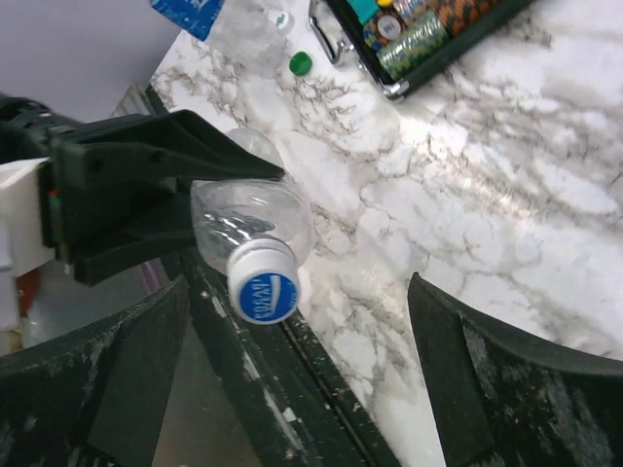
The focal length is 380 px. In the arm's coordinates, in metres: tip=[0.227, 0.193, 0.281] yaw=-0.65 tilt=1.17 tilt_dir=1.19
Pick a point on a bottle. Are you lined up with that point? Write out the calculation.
Bottle: pixel (254, 228)
Spot straight below the gripper: (453, 304)
Offset right in the picture ≈ -0.035 m
Offset up in the picture ≈ 0.031 m
Picture right, in the arm's axes = (cos(yaw), sin(yaw)) = (cos(-0.65), sin(-0.65)) = (0.796, -0.605)
Picture up, in the arm's axes = (-sin(yaw), cos(yaw)) = (0.605, 0.796)
Move = offset right × picture right + offset up × picture up = -0.035 × (0.796, -0.605) + 0.031 × (0.605, 0.796) = (-0.009, 0.046) m
Goal = tip + move = (0.227, 0.193) + (-0.009, 0.046) = (0.218, 0.239) m
Length of the move = √((-0.009)² + 0.046²) = 0.047 m
Lined up (within 0.02 m)? 0.047 ≥ 0.02, so no
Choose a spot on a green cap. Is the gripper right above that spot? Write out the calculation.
Green cap: pixel (302, 60)
Spot straight below the gripper: (453, 304)
Offset right in the picture ≈ -0.163 m
Offset up in the picture ≈ 0.325 m
Picture right, in the arm's axes = (cos(yaw), sin(yaw)) = (cos(-0.65), sin(-0.65)) = (0.796, -0.605)
Picture up, in the arm's axes = (-sin(yaw), cos(yaw)) = (0.605, 0.796)
Move = offset right × picture right + offset up × picture up = -0.163 × (0.796, -0.605) + 0.325 × (0.605, 0.796) = (0.067, 0.357) m
Goal = tip + move = (0.227, 0.193) + (0.067, 0.357) = (0.294, 0.550) m
Length of the move = √(0.067² + 0.357²) = 0.363 m
Lined up (within 0.02 m)? 0.363 ≥ 0.02, so no
